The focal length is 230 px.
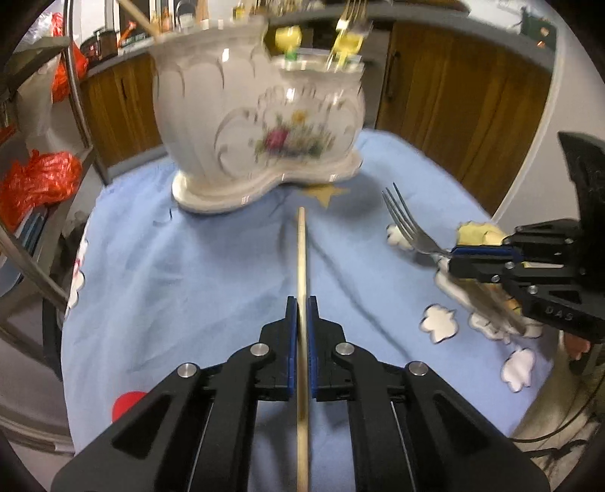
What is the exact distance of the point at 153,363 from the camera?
0.104 m

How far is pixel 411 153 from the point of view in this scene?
28.2 centimetres

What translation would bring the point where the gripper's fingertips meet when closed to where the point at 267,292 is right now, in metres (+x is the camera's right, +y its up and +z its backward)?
(-0.020, 0.007, -0.012)

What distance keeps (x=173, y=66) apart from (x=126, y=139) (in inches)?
58.45

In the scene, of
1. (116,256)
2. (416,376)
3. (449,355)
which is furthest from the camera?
(116,256)

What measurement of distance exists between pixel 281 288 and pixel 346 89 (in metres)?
0.149

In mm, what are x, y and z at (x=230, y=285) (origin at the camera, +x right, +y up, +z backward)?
(-44, -24, -144)

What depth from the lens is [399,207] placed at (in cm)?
19.6

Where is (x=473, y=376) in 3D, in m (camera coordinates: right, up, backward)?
(0.115, -0.085, -0.103)

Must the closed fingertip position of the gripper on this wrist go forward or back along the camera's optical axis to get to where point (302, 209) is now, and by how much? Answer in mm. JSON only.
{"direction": "forward", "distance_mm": 57}

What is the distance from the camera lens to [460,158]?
1.291 ft

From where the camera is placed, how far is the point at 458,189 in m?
0.236

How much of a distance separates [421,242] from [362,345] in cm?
9.8

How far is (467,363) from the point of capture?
0.110m

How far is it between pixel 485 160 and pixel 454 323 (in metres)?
0.413

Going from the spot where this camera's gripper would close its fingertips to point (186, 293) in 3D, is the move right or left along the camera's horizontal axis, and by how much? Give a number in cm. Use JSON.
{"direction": "left", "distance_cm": 7.4}

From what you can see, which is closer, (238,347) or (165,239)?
(238,347)

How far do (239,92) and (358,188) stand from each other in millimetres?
146

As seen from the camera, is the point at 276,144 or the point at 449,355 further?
the point at 276,144

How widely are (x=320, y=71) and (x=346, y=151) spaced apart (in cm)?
7.5

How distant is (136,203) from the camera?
185 mm

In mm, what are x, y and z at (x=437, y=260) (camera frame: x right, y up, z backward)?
(111, -10, -165)

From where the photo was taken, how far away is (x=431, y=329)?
0.128m

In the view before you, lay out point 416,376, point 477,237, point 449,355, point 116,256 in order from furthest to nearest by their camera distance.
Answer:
point 477,237 > point 116,256 > point 449,355 > point 416,376

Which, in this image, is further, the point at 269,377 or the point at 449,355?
the point at 449,355

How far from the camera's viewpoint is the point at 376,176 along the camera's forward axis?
23.4 centimetres

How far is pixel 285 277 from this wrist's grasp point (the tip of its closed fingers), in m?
0.027
